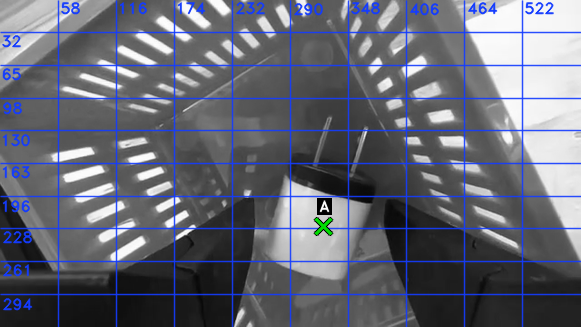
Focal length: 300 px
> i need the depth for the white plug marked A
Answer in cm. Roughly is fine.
10 cm.
